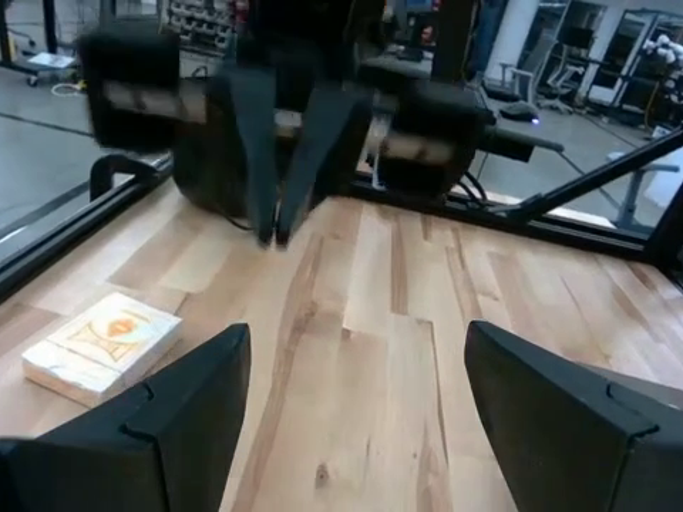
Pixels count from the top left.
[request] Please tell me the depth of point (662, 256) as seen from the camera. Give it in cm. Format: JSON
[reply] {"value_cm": 69.2}
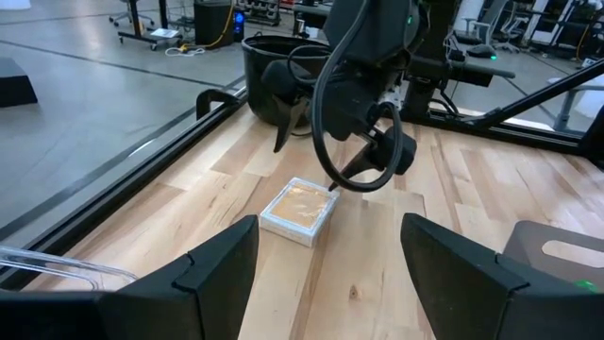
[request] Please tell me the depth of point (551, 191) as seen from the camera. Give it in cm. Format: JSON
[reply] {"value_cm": 49.6}
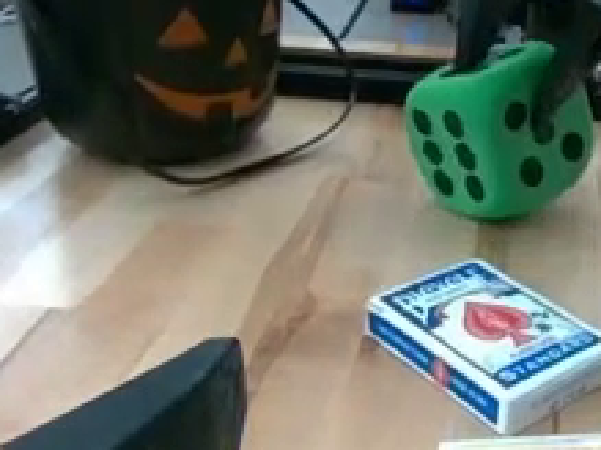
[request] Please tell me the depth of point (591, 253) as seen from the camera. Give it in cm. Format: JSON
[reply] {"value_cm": 47.3}
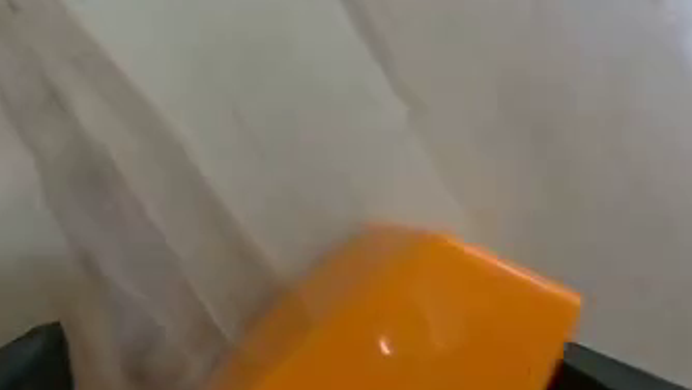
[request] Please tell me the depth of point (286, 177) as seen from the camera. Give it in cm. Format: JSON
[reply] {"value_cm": 12.0}
